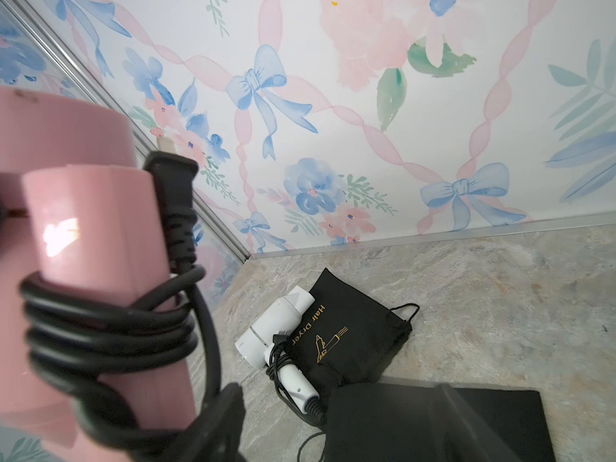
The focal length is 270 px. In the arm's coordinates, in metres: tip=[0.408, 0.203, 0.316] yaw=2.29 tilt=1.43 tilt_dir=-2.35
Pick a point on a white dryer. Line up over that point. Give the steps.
White dryer: pixel (278, 325)
Where the gripper would land: below the image
Offset right in the image ≈ -0.257 m
Offset up in the image ≈ 0.288 m
Image right, in the arm's axes = (cos(yaw), sin(yaw)) = (cos(2.29), sin(2.29)) = (-0.659, 0.752)
Image up, in the arm's axes = (-sin(yaw), cos(yaw)) = (-0.752, -0.659)
Move = offset right × image right + offset up × image up = -0.257 × (-0.659, 0.752) + 0.288 × (-0.752, -0.659) = (-0.047, -0.383) m
Goal = tip + move = (0.408, 0.203) + (-0.047, -0.383) = (0.361, -0.180) m
Distance to move = √((-0.047)² + (-0.383)²) = 0.386 m
Already lined up (within 0.02 m)? 0.386 ≥ 0.02, so no
